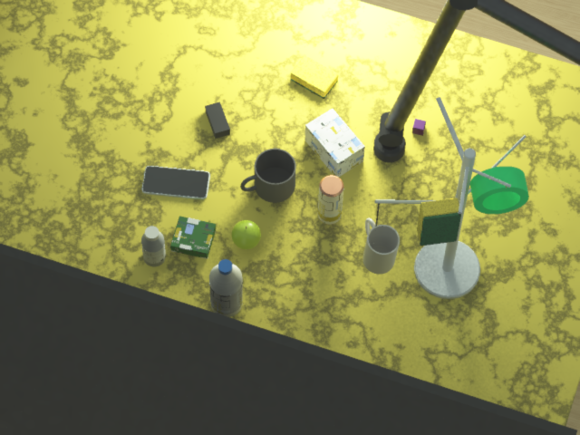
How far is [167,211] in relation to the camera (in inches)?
166.68

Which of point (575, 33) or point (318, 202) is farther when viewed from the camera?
point (575, 33)

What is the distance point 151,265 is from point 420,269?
586mm

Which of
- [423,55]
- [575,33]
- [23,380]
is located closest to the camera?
[423,55]

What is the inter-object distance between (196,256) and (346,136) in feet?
1.42

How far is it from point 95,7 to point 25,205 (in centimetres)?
54.5

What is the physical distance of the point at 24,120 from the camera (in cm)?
433.8

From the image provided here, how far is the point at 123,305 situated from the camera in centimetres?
370.4

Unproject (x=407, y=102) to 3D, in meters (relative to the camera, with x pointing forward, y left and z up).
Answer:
(4.095, -0.252, 0.246)

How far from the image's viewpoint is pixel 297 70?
14.369 ft

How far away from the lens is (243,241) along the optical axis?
414.8 cm

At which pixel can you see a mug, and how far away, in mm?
(380,247), 4037 mm

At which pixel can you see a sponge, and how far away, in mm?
[314,76], 4372 mm

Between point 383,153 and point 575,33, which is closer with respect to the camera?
point 383,153

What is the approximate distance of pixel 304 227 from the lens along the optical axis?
13.845 feet

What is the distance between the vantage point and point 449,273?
4.16 metres

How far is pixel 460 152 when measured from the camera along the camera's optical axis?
3771mm

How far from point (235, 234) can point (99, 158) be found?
0.38m

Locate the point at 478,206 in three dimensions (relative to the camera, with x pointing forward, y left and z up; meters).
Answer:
(3.821, -0.376, 0.023)
